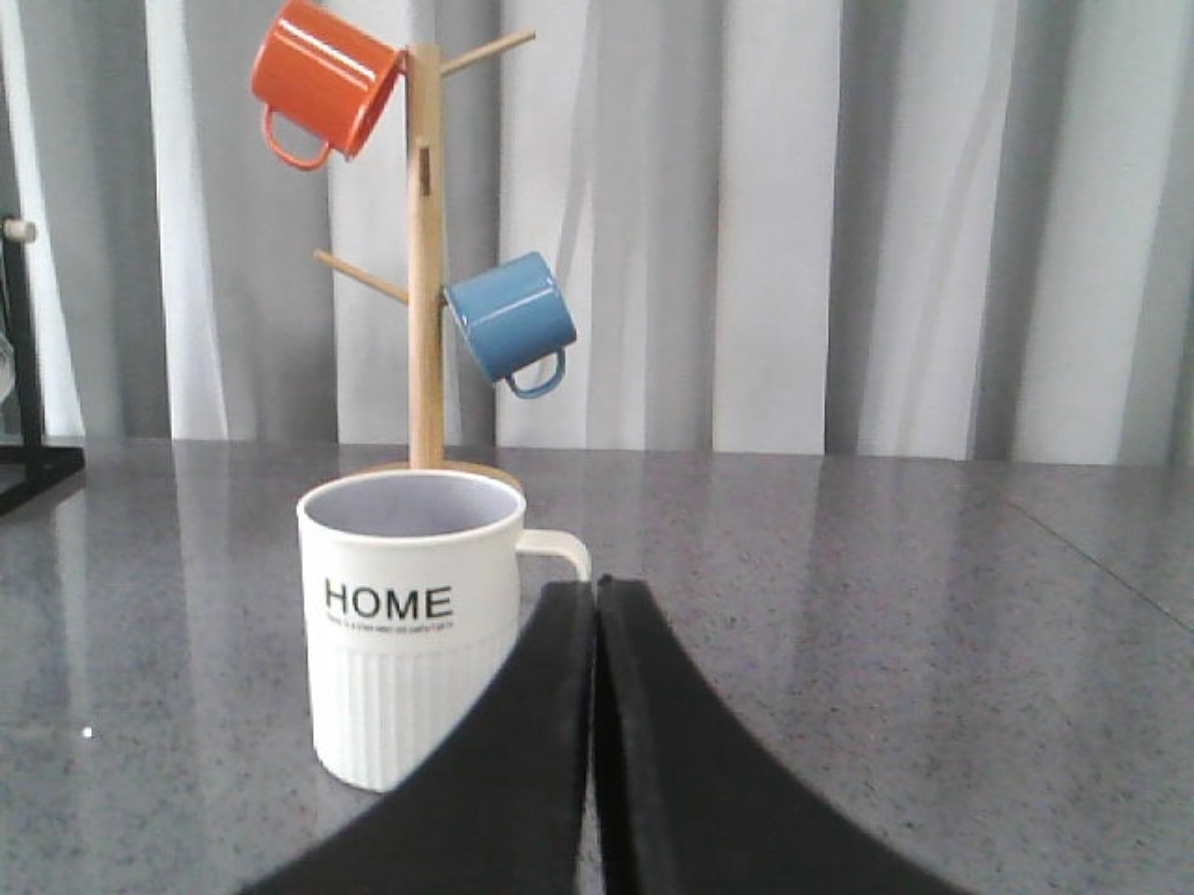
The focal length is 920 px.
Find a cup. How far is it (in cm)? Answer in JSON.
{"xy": [413, 592], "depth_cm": 30.9}
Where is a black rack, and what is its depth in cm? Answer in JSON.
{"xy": [43, 465], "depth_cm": 64.4}
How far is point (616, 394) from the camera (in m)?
0.788
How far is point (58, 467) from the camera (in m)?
0.645
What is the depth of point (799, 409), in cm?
79.2
